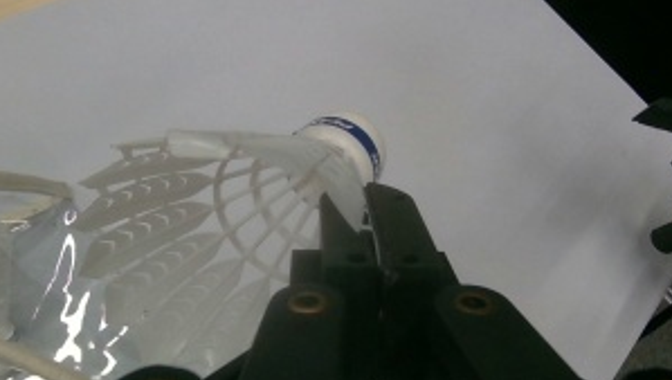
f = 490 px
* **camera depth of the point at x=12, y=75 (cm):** 32.5
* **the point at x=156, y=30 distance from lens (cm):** 37.7
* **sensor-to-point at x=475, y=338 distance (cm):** 6.5
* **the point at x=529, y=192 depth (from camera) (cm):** 44.0
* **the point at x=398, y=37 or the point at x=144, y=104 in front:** point at x=144, y=104
